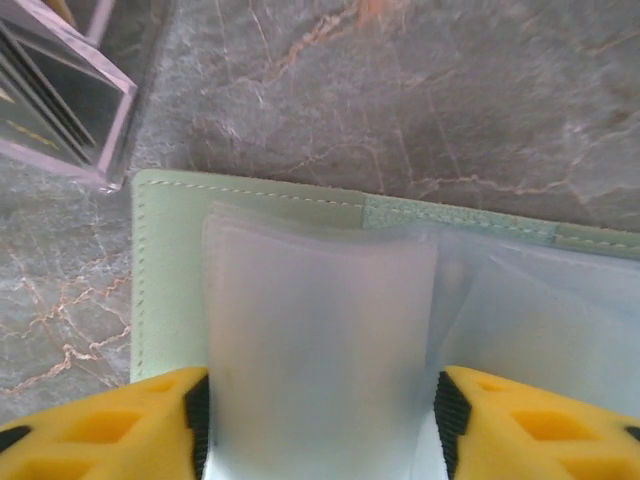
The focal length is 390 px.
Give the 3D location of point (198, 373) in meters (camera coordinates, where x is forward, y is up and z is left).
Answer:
(0.085, -0.030, 0.027)

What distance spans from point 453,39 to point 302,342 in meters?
0.079

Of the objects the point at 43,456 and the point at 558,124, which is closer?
the point at 43,456

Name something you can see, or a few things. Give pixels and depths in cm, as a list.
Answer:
- green panel [170,280]: 11.5 cm

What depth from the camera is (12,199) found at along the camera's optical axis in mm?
132

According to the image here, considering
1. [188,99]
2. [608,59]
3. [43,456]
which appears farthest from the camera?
[188,99]

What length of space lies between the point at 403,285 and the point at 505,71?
0.174ft

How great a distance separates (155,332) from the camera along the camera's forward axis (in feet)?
0.398

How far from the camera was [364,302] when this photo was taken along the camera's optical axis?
0.094 meters

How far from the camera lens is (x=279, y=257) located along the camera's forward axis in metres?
0.097

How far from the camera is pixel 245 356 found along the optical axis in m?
0.099

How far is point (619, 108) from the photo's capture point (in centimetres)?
8.1

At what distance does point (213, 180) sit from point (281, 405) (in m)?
0.063

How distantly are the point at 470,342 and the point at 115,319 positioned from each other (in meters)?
0.111

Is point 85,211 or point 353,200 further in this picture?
point 85,211

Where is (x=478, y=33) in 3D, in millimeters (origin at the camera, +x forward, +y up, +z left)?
(86, 45, -34)

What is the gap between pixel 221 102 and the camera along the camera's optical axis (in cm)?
10.5

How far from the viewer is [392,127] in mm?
94
